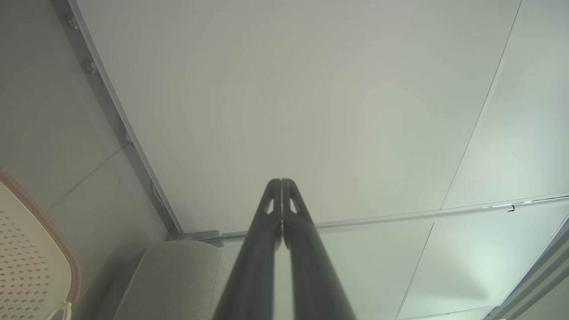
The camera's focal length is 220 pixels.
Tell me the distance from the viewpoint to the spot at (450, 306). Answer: 145.3 cm.
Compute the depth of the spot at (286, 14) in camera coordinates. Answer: 54.2 cm.
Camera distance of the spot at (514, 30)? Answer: 57.1 cm.
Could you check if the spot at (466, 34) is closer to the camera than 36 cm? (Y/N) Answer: N.
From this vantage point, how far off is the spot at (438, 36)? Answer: 58.2 cm.
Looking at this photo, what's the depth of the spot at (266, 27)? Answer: 55.6 cm.
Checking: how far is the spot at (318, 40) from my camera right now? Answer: 57.8 cm.
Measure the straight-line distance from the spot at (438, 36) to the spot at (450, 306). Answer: 175.4 cm.
